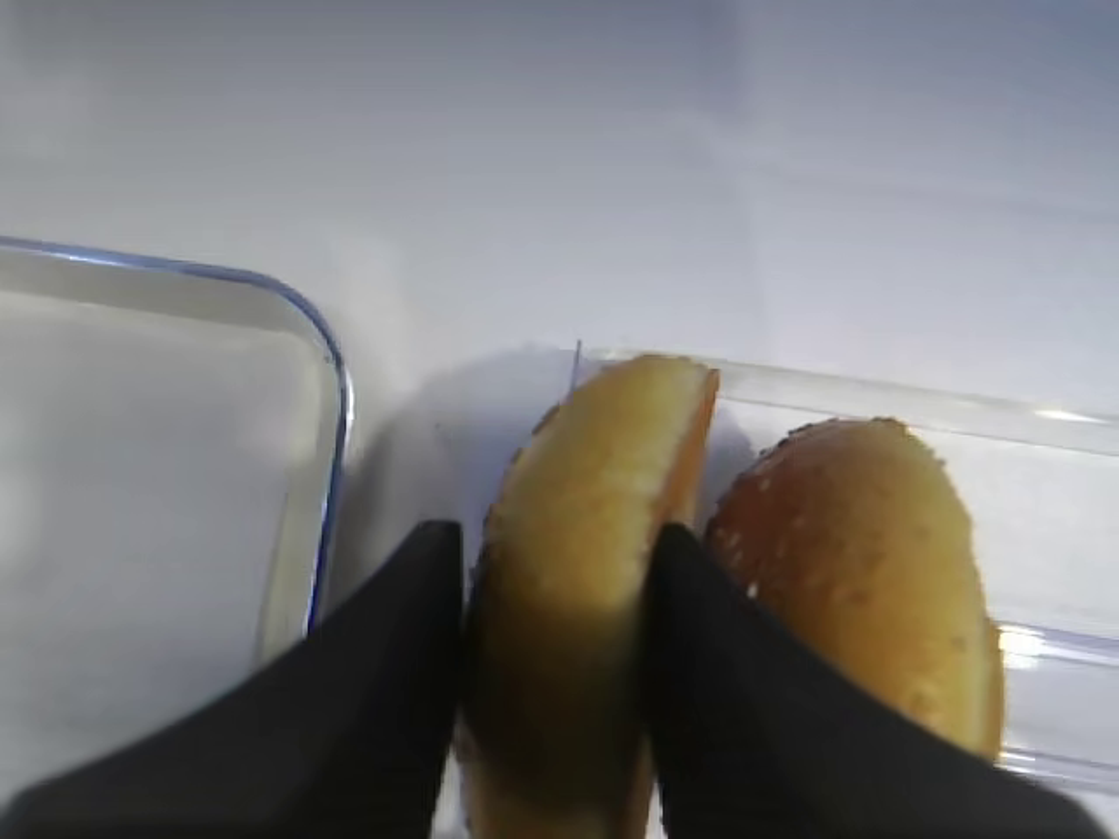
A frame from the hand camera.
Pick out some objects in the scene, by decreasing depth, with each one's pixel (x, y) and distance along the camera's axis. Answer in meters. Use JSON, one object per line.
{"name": "clear plastic container", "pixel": [173, 434], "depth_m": 0.219}
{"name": "clear plastic container", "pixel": [1039, 485], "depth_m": 0.200}

